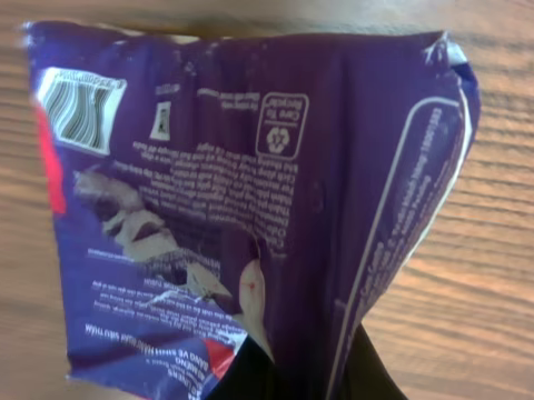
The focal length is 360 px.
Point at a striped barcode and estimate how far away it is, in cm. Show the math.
Pixel: (78, 93)
Edge pixels: (68, 143), (86, 73)
Span in pixels = √((86 − 68)² + (143 − 73)²) = 72 px
True span ≈ 3.0 cm
Depth = focal length × true span ÷ span in pixels = 360 × 3.0 ÷ 72 = 15.0 cm
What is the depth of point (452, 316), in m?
0.201
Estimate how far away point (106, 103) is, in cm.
14.2
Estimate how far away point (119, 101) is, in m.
0.140
